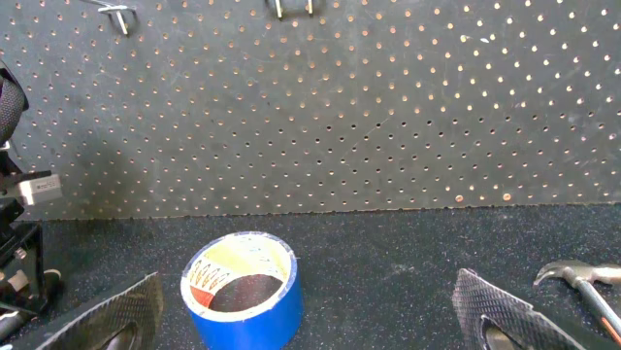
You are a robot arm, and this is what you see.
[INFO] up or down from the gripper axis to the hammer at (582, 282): down
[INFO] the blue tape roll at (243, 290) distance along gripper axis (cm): 13.1
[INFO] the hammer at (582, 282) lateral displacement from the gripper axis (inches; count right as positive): 8.4
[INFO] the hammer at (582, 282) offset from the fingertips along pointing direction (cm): 11.1
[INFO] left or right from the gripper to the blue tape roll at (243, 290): left
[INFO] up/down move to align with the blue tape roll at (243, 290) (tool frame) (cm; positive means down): 15.2
